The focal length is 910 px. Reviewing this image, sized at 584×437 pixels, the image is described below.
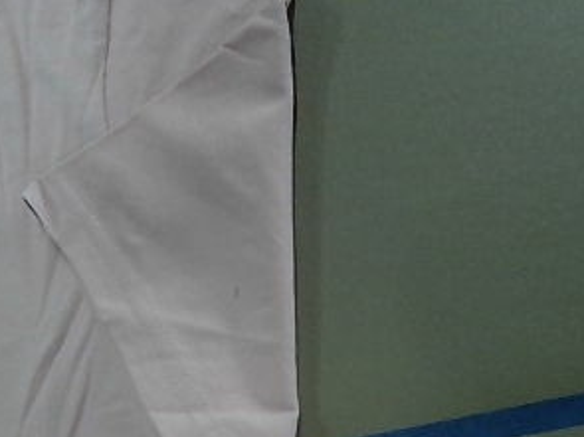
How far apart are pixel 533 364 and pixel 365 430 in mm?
62

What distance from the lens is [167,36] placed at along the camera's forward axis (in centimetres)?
36.5

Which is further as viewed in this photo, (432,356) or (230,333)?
(230,333)

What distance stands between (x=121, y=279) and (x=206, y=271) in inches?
1.41

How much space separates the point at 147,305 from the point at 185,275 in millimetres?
19

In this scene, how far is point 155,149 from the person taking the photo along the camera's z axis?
0.359 m

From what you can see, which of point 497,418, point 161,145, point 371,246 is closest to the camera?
point 497,418

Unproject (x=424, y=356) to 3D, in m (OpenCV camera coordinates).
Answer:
(0.045, 0.047, 0.310)

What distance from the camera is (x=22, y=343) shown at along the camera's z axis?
0.366 metres

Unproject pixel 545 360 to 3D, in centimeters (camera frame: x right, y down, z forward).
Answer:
(8.3, 4.7, 29.5)

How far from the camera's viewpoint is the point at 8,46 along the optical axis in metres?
0.391

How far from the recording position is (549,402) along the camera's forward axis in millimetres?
293

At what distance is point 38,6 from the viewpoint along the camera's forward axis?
38.9cm

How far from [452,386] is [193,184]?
0.124m

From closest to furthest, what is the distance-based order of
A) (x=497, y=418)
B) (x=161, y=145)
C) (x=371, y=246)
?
(x=497, y=418) < (x=371, y=246) < (x=161, y=145)

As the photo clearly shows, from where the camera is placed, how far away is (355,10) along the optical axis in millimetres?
340

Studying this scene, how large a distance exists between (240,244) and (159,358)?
53mm

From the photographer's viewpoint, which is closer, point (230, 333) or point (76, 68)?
point (230, 333)

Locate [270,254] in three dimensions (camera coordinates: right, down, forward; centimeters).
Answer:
(-0.8, 1.3, 33.6)

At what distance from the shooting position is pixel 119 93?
36.9 centimetres

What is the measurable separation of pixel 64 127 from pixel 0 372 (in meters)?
0.101

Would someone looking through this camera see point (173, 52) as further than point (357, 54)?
Yes

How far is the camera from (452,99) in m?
0.321
